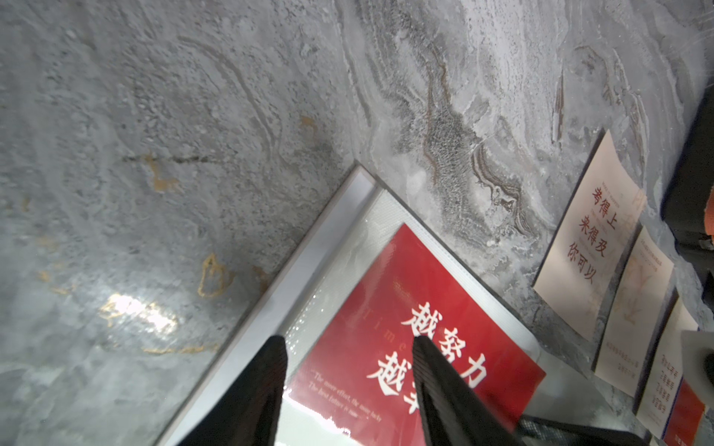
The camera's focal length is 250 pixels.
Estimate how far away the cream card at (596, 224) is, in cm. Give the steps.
Actual size ≈ 14.2 cm
Edges: (560, 316), (621, 164)
Apparent size = √((621 - 560)² + (316 - 164)²) = 164 px
Distance from the camera = focal length × actual size / apparent size = 250 × 14.2 / 164 = 21.6 cm
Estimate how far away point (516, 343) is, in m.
0.163
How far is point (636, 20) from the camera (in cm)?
22.4
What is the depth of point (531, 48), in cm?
17.2
